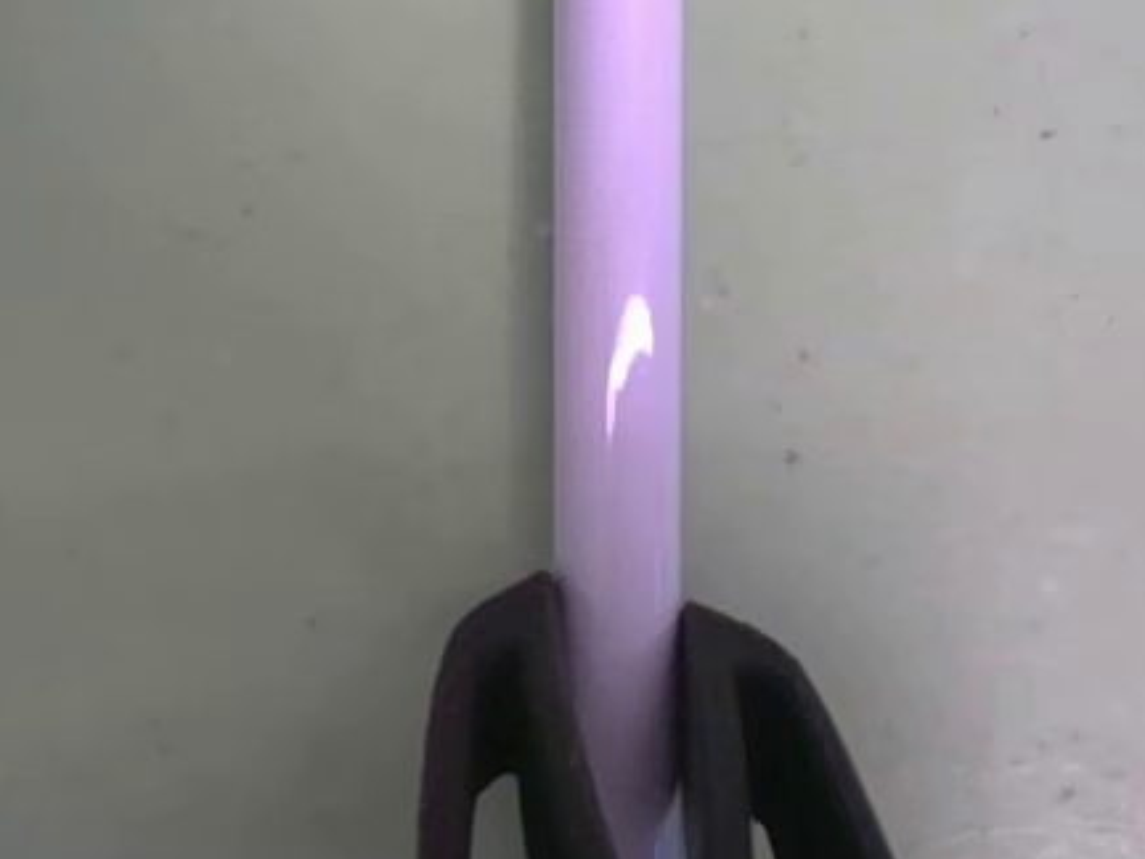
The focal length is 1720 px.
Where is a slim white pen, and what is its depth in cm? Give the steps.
Position in the image: (621, 139)
Edges: (552, 310), (682, 310)
Size in pixels = 682 - 552 = 130 px
Real size ~ 1.0 cm
Depth = focal length * real size / size in pixels = 1720 * 1.0 / 130 = 13.2 cm
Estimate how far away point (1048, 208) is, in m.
0.135
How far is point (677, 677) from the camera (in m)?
0.135
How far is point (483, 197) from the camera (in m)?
0.135
